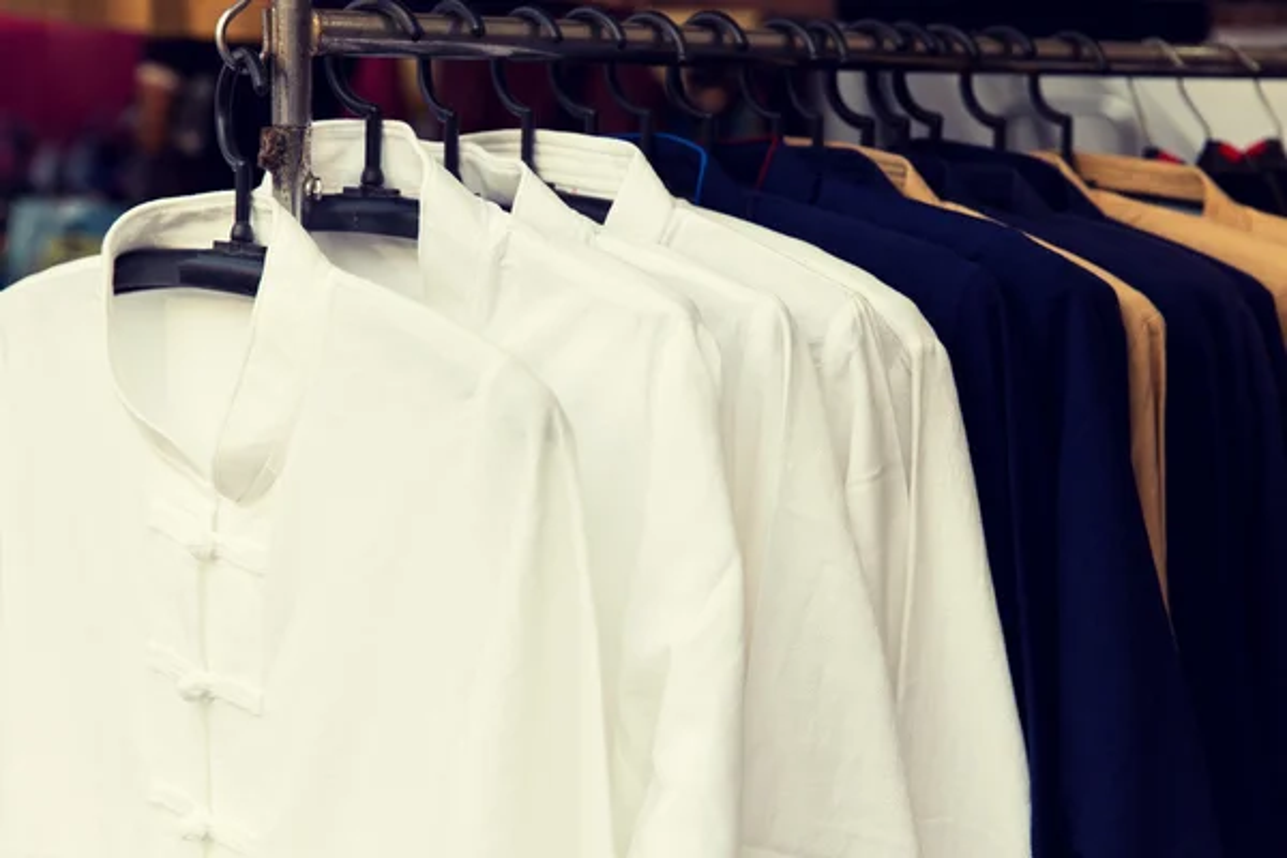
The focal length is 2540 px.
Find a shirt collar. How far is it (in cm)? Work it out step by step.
Position in the image: (267, 342)
Opposite edges: (215, 194), (267, 490)
Size in pixels = sqrt((267 - 215)^2 + (490 - 194)^2) = 301 px
Real size ≈ 16.3 cm
Distance from the camera = focal length * real size / size in pixels = 2540 * 16.3 / 301 = 137.5 cm
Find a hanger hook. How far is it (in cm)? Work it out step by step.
Position in the image: (228, 138)
Opposite edges: (237, 48), (239, 243)
Size in pixels = sqrt((239 - 237)^2 + (243 - 48)^2) = 195 px
Real size ≈ 11.0 cm
Distance from the camera = focal length * real size / size in pixels = 2540 * 11.0 / 195 = 143.3 cm
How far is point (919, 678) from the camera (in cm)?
142.4
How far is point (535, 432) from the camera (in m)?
1.263
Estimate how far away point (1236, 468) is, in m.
1.582
